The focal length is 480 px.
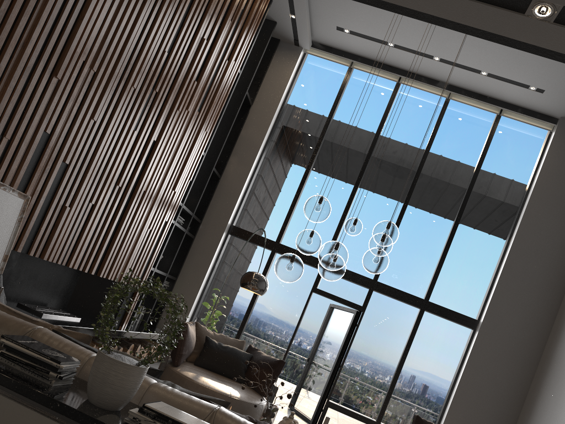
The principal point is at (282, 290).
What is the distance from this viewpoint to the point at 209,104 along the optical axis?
6.27 meters

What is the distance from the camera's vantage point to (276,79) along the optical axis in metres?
8.17

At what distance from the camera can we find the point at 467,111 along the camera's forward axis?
315 inches

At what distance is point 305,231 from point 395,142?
449 cm

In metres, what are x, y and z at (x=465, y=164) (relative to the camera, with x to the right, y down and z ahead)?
(2.99, -2.07, 7.91)

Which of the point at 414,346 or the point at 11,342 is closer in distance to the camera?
the point at 11,342

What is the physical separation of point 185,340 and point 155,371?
2.98 meters

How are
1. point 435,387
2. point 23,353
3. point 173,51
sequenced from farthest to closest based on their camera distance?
point 435,387
point 173,51
point 23,353

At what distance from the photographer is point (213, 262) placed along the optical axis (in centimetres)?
804

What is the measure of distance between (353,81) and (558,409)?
5.98 metres

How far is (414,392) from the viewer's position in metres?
7.57

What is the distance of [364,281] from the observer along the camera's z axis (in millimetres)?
7757

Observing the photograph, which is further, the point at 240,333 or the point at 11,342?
the point at 240,333

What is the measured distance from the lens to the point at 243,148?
809 cm

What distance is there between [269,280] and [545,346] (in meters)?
4.33

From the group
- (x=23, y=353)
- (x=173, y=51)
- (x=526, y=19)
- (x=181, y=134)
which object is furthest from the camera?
(x=181, y=134)

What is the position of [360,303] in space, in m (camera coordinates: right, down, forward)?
(1.26, 0.21, 7.83)

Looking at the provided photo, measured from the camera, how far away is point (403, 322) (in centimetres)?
772

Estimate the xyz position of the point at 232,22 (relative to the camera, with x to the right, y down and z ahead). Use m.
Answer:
(-0.62, -3.32, 5.99)

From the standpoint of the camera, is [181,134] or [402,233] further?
[402,233]

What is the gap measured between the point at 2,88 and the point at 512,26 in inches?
122

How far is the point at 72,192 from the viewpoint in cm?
432

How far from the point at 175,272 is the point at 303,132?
323 centimetres
